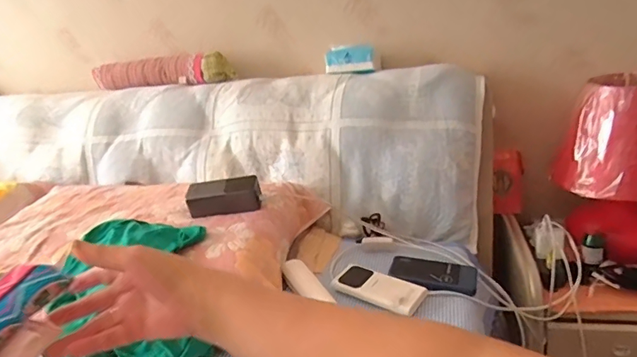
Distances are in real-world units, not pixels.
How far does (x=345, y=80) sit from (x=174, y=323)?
77.4 cm

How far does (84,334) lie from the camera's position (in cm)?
39.2

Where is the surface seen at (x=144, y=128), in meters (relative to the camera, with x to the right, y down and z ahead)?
(-0.424, -0.121, 1.106)

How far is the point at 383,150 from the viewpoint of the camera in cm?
93.5

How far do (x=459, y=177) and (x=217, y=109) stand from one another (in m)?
0.565

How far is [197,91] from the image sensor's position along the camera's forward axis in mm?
1102

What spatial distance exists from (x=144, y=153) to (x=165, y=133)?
73 mm

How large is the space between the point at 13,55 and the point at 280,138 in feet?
3.203

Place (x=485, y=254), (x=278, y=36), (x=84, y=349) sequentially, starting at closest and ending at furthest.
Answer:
(x=84, y=349) < (x=485, y=254) < (x=278, y=36)

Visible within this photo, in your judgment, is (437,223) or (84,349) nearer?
(84,349)

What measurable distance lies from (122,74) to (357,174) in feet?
2.373

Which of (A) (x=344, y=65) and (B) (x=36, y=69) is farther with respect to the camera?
(B) (x=36, y=69)

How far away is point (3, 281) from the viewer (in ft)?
1.181

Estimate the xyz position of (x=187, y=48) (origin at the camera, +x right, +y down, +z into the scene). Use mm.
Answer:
(-372, -371, 1294)

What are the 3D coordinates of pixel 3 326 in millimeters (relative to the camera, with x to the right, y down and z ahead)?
(-230, 108, 333)

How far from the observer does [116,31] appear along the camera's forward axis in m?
1.294

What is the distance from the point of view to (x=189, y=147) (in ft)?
3.476

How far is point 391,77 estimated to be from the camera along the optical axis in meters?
1.001

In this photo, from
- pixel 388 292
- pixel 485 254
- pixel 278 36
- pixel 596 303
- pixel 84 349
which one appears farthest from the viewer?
pixel 278 36

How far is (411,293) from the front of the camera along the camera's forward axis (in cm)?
72.6

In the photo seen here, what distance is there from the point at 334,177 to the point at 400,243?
20.0 cm

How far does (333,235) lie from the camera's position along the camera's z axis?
952mm

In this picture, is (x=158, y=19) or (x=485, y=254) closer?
(x=485, y=254)
